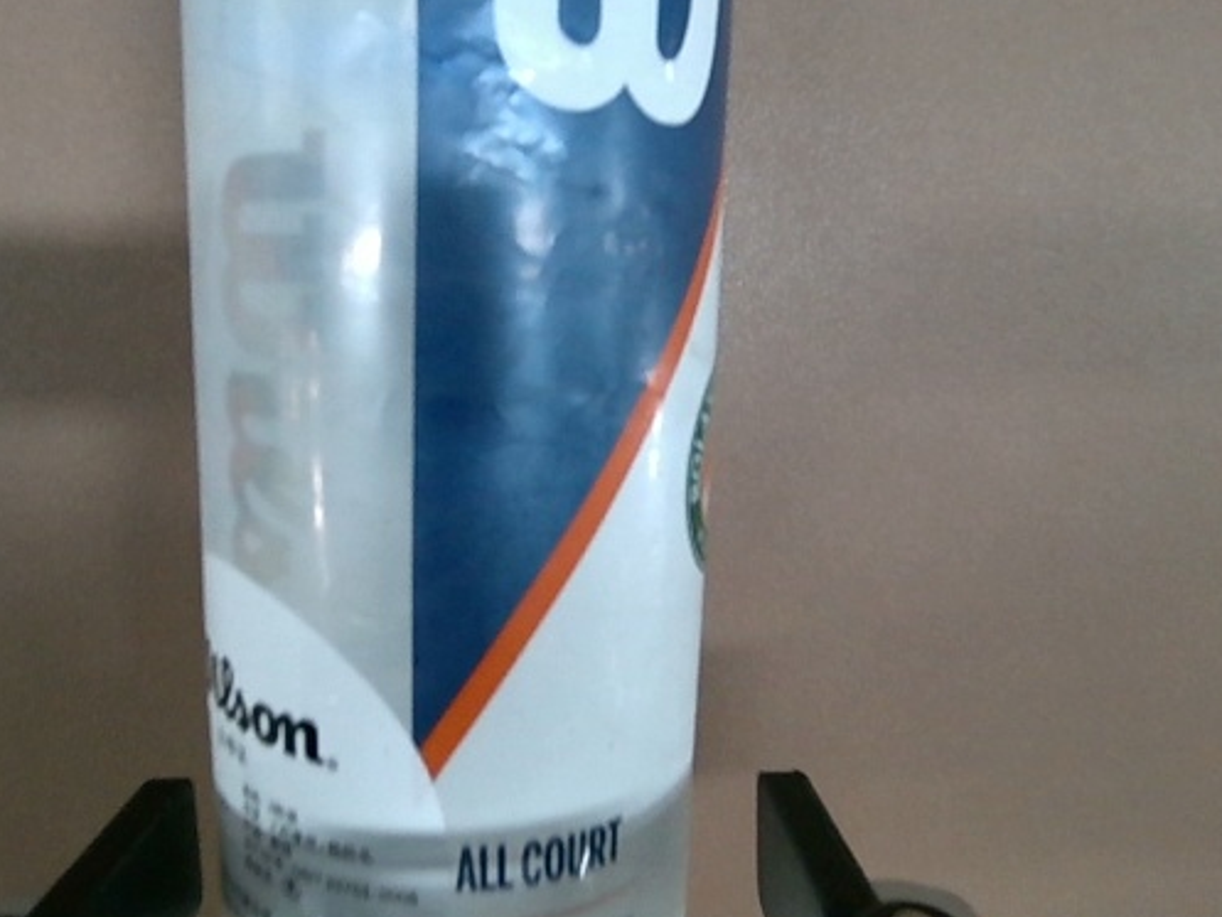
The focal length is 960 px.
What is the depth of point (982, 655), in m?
0.20
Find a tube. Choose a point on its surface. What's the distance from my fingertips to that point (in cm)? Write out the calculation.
Where the fingertips would meet: pixel (478, 792), depth: about 16.4 cm
Tube: pixel (480, 837), depth: about 11.5 cm
Forward = object depth - fingertip depth = 11.5 - 16.4 = -4.9 cm
Right of the fingertips: about 0.3 cm
Down from the fingertips: about -1.2 cm
Total distance = sqrt(forward^2 + right^2 + down^2) = sqrt((-4.9)^2 + 0.3^2 + (-1.2)^2) = 5.1 cm
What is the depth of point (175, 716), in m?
0.18
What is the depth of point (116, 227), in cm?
16.1
